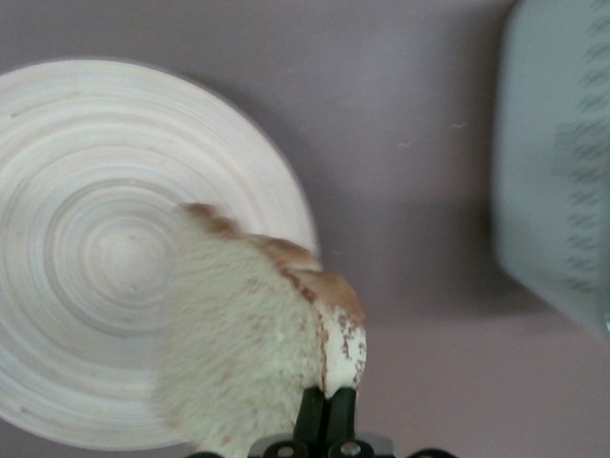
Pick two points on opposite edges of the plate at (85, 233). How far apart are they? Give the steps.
True size ≈ 31.3 cm
Edge pixels: (148, 67), (148, 447)
Apparent size = 447 - 67 = 380 px
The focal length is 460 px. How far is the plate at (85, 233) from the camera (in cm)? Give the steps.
Distance from the camera = focal length * true size / apparent size = 460 * 31.3 / 380 = 37.9 cm
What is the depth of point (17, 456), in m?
0.406
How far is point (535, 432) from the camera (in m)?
0.458
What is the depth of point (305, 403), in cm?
14.7
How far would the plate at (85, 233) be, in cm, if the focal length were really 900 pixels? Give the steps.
Distance from the camera = focal length * true size / apparent size = 900 * 31.3 / 380 = 74.1 cm
